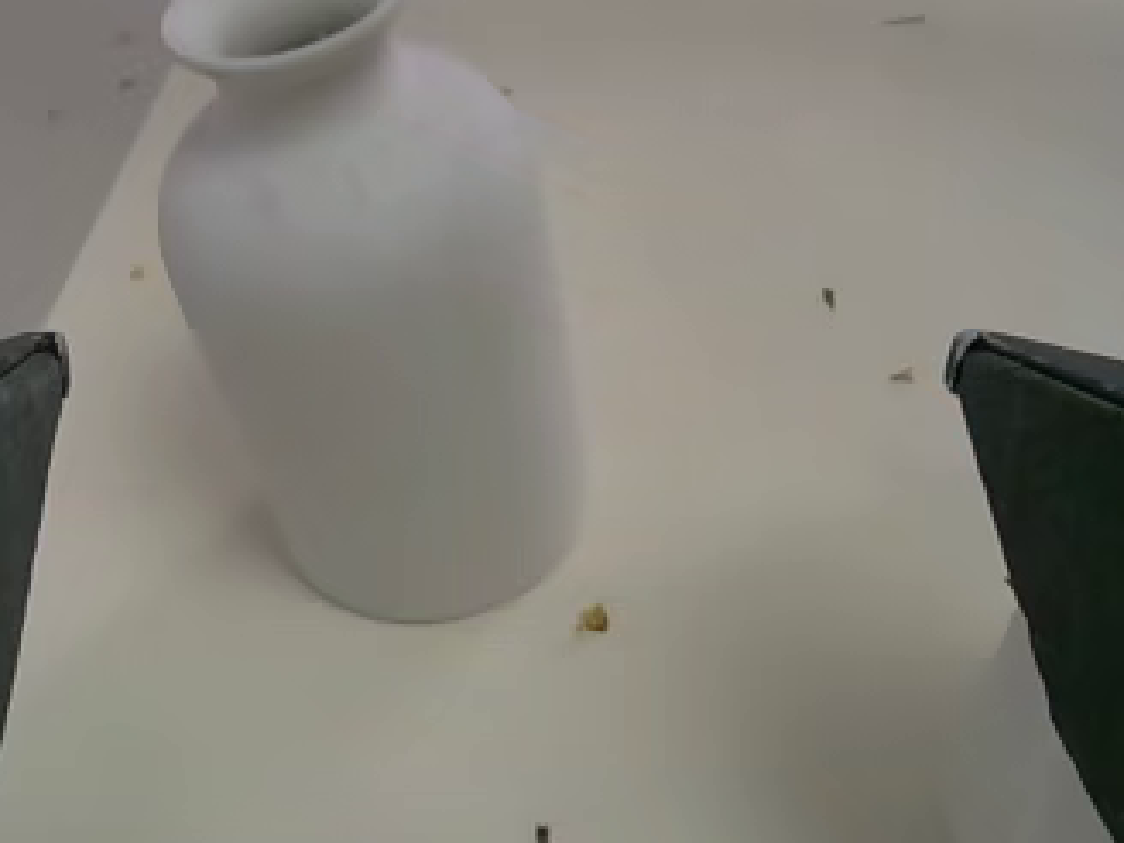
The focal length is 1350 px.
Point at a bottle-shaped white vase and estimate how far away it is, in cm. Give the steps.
Position in the image: (368, 310)
Edges: (182, 313), (550, 251)
Size in the image = √((550 - 182)² + (313 - 251)²) = 373 px
Actual size ≈ 7.3 cm
Depth = focal length · actual size / size in the image = 1350 · 7.3 / 373 = 26.4 cm
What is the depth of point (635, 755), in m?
0.268
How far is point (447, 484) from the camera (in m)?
0.275
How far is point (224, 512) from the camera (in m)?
0.343
